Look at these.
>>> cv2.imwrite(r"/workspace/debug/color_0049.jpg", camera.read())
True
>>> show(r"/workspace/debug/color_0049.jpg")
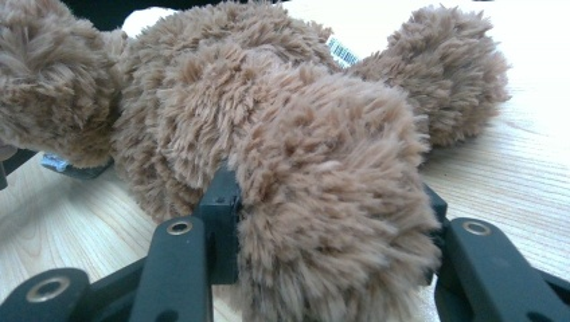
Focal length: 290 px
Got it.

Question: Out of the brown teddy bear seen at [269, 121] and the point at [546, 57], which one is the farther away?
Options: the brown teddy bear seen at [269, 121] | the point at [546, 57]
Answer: the point at [546, 57]

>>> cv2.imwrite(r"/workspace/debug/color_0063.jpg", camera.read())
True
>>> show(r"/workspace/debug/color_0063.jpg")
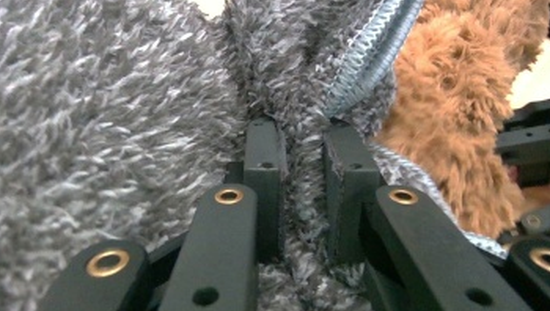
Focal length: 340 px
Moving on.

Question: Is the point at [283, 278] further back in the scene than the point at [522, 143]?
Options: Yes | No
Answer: No

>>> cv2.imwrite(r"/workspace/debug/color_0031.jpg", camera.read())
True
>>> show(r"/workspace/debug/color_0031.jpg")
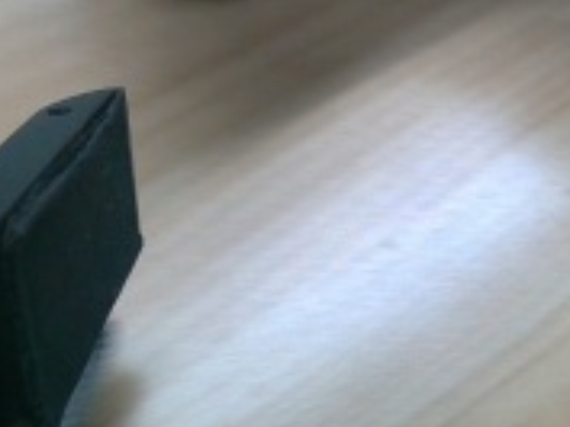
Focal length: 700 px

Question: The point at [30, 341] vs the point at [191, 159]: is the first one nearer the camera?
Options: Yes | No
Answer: Yes

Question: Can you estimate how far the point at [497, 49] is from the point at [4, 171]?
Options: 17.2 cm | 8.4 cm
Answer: 17.2 cm

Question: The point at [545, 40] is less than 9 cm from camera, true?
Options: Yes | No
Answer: No

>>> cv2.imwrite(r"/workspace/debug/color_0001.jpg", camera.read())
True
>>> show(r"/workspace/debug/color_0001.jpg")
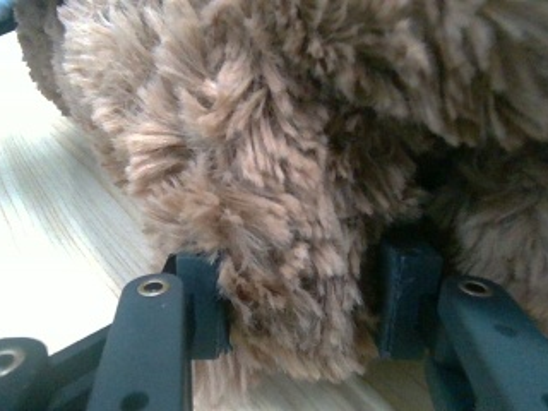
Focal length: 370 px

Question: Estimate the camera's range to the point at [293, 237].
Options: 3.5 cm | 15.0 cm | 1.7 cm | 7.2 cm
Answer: 7.2 cm

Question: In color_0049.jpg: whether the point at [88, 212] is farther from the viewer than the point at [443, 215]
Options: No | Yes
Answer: Yes

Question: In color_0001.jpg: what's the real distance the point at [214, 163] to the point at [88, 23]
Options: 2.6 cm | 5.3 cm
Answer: 5.3 cm

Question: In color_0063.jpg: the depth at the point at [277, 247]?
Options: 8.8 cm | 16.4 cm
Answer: 8.8 cm

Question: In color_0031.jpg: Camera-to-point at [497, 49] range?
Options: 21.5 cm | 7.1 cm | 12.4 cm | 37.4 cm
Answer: 21.5 cm

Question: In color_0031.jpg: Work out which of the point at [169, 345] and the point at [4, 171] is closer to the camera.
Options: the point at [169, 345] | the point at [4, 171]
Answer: the point at [4, 171]

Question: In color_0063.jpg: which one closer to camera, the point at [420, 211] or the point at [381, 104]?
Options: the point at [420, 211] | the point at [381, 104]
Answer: the point at [420, 211]

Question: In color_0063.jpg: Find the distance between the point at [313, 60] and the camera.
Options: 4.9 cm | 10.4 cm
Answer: 10.4 cm

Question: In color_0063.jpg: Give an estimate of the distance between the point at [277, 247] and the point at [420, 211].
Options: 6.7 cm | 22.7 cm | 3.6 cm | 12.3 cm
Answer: 3.6 cm

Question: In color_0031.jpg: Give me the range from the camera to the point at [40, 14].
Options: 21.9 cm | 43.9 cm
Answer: 21.9 cm

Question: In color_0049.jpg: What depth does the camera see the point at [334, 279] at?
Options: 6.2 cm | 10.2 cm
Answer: 6.2 cm

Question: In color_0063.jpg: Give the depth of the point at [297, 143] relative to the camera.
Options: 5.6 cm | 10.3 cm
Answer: 10.3 cm

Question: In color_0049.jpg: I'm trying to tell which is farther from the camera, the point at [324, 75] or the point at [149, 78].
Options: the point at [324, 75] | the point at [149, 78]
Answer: the point at [149, 78]

